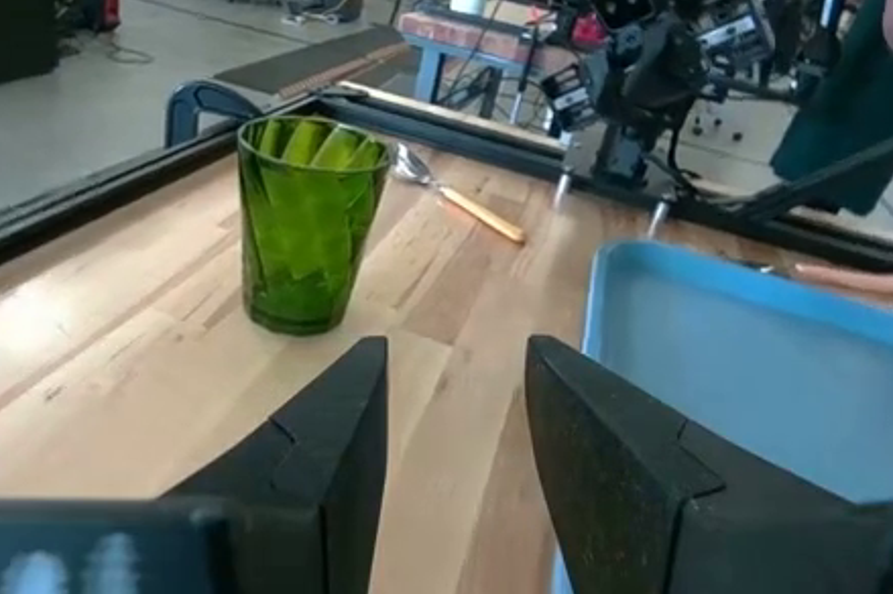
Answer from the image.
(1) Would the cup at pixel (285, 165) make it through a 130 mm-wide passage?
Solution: yes
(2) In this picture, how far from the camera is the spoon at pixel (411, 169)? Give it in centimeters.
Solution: 68.5 cm
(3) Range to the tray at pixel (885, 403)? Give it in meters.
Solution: 0.459 m
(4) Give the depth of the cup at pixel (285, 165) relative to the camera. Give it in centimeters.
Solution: 34.8 cm
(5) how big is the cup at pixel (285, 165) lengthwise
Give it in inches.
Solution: 5.3 in
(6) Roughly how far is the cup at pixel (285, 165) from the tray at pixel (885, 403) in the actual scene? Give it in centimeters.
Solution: 44.4 cm
